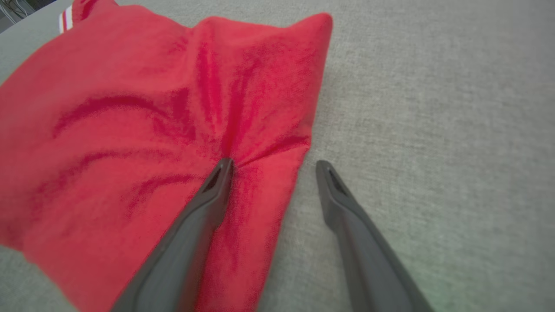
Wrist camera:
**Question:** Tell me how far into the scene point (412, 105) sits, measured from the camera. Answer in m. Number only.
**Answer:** 0.11

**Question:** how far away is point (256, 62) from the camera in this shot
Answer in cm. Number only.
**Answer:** 9

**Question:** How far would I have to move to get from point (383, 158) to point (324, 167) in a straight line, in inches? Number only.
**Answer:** 1

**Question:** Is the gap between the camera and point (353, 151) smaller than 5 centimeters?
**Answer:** no

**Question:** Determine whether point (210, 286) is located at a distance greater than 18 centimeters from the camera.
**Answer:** no

